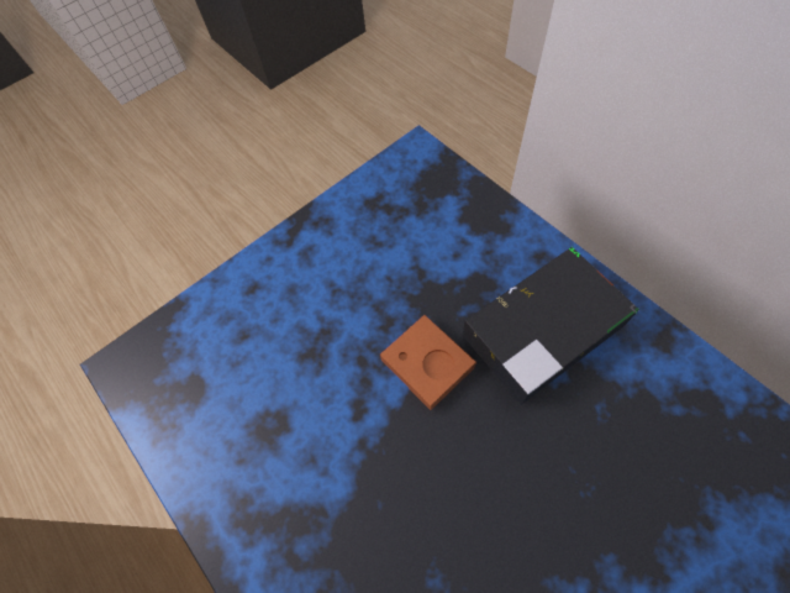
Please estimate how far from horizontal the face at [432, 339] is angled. Approximately 0 degrees
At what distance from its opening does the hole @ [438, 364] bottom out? Approximately 0.5 cm
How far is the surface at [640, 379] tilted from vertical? Approximately 90 degrees
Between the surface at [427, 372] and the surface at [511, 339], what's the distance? Approximately 9.0 cm
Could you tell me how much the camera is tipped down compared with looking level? Approximately 63 degrees
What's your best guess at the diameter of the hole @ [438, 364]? Approximately 3.2 cm
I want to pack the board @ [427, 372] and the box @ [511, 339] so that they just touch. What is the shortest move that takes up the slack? Approximately 1.2 cm
